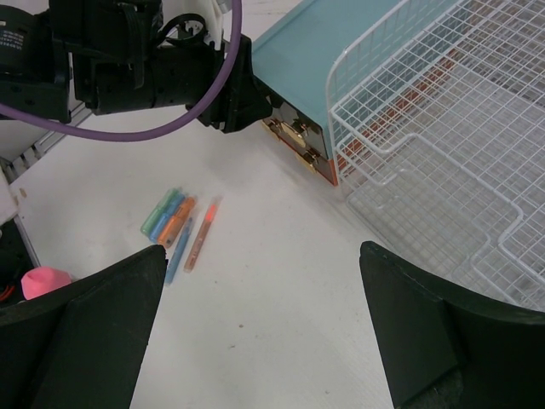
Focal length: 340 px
### Roughly how much farther back than the spot at pixel column 49, row 60 is the spot at pixel column 374, row 347 in inches? Reply in plain English.
Around 5.2 inches deeper.

### Roughly how much farther back than the spot at pixel column 432, row 321 is the spot at pixel column 191, row 319 in inches? Reply in plain English.
Around 14.7 inches deeper.

### Roughly how much farther back than the spot at pixel column 42, row 89 is the spot at pixel column 32, row 293 in inches? Reply in plain English.
Around 5.3 inches deeper.

### How far from the camera would you say the spot at pixel column 489, row 192 is in inches? Reply in plain English.
It's about 16.4 inches away.

